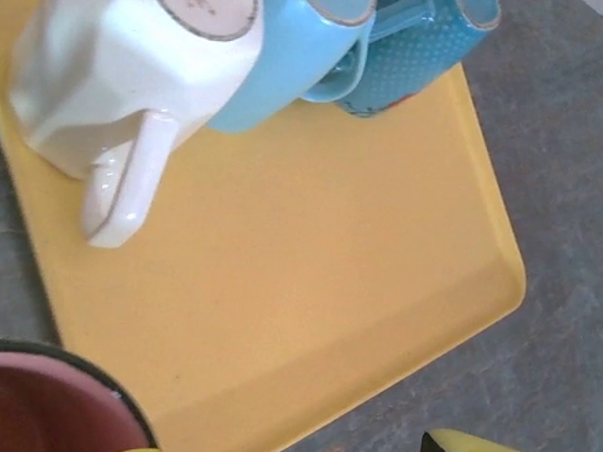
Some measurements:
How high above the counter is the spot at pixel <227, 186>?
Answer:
0.0 cm.
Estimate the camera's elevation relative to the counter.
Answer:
25.8 cm.
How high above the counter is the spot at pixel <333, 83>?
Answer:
3.2 cm.
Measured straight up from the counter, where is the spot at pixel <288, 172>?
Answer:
0.0 cm.
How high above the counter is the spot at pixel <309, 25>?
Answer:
9.8 cm.
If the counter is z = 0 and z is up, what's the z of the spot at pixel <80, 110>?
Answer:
5.9 cm.
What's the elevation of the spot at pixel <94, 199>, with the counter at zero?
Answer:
2.5 cm.
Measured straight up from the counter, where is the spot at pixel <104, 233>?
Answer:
4.0 cm.
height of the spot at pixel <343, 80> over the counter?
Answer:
4.1 cm.
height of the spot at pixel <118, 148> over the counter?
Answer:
5.0 cm.
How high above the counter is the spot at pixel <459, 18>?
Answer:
10.2 cm.
